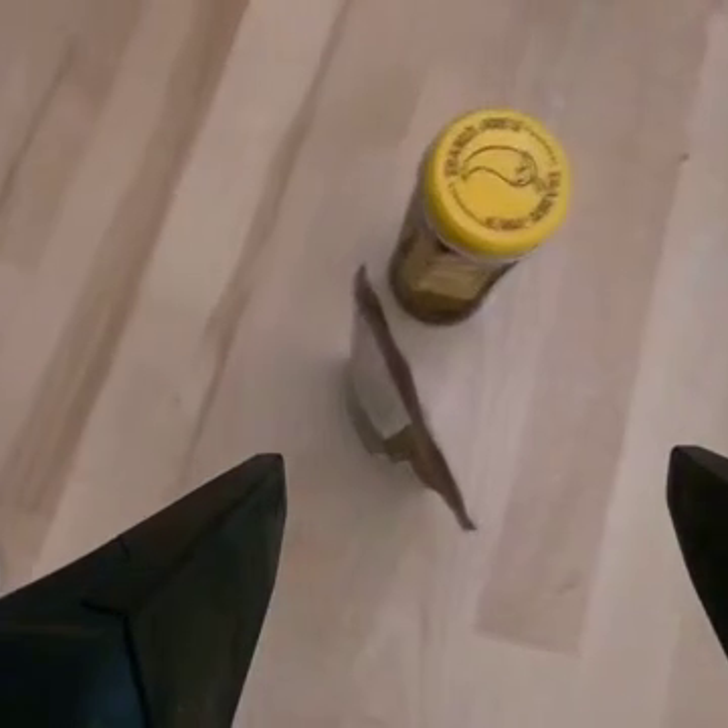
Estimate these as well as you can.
For the standing brown packet at (403, 413) versus the yellow-lidded jar at (488, 199) in the camera frame, the vertical direction is down.
The sideways direction that takes the gripper away from the yellow-lidded jar at (488, 199) is left.
From the standing brown packet at (403, 413), the jaws are off to the right as seen in the photo.
